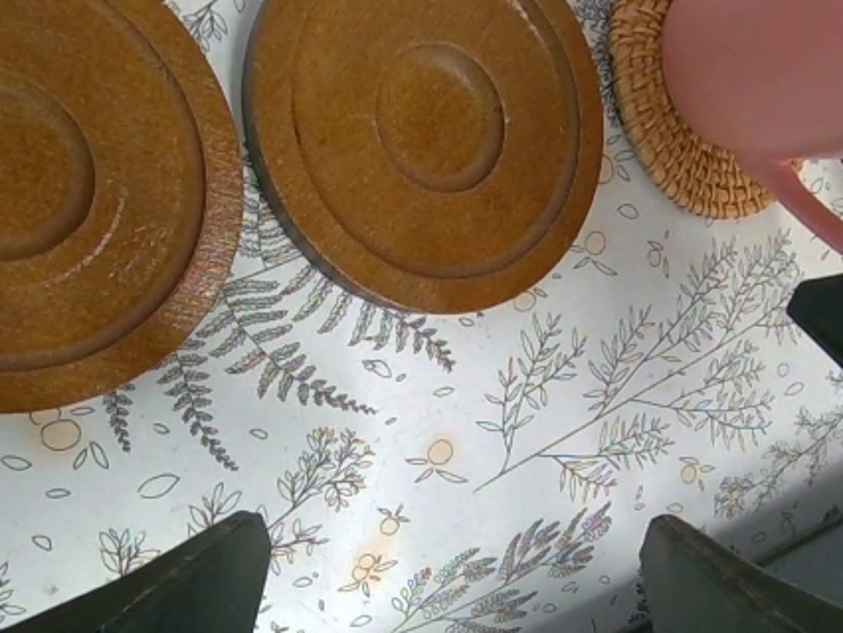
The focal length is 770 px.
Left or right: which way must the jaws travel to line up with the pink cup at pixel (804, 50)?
Pretty sure it's right.
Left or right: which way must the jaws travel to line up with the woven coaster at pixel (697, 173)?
Pretty sure it's right.
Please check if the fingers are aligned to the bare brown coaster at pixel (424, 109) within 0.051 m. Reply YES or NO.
YES
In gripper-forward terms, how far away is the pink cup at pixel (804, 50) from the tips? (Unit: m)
Something like 0.122 m.
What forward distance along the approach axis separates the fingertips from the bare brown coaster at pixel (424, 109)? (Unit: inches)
Approximately 5.0 in.
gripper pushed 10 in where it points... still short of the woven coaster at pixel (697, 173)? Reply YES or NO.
NO
